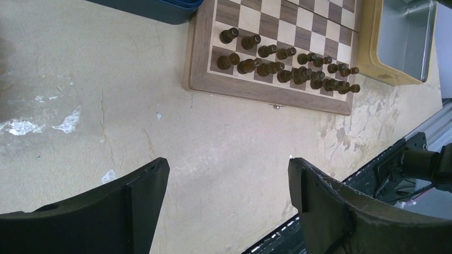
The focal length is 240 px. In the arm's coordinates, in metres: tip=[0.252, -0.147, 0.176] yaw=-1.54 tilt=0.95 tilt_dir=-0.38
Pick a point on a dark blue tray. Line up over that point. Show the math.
Dark blue tray: pixel (165, 3)
Spot straight below the gripper: (169, 143)
Offset right in the picture: about -0.018 m
Offset up in the picture: about 0.141 m
Picture right, in the arm's axes = (cos(yaw), sin(yaw)) = (cos(-1.54), sin(-1.54)) = (0.031, -1.000)
Picture up, in the arm's axes = (-sin(yaw), cos(yaw)) = (1.000, 0.031)
Move = offset right * picture right + offset up * picture up = -0.018 * (0.031, -1.000) + 0.141 * (1.000, 0.031) = (0.140, 0.022) m
New position = tip + move = (0.252, -0.147) + (0.140, 0.022) = (0.392, -0.125) m
Length of the move = sqrt(0.140^2 + 0.022^2) = 0.142 m
Lined up before moving (within 0.02 m)? 0.142 >= 0.02, so no
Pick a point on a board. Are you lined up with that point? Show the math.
Board: pixel (303, 16)
Spot straight below the gripper: (169, 143)
Offset right in the picture: about 0.183 m
Offset up in the picture: about 0.182 m
Picture right, in the arm's axes = (cos(yaw), sin(yaw)) = (cos(-1.54), sin(-1.54)) = (0.031, -1.000)
Picture up, in the arm's axes = (-sin(yaw), cos(yaw)) = (1.000, 0.031)
Move = offset right * picture right + offset up * picture up = 0.183 * (0.031, -1.000) + 0.182 * (1.000, 0.031) = (0.188, -0.177) m
New position = tip + move = (0.252, -0.147) + (0.188, -0.177) = (0.440, -0.324) m
Length of the move = sqrt(0.188^2 + (-0.177)^2) = 0.258 m
Lined up (within 0.02 m)? 0.258 >= 0.02, so no
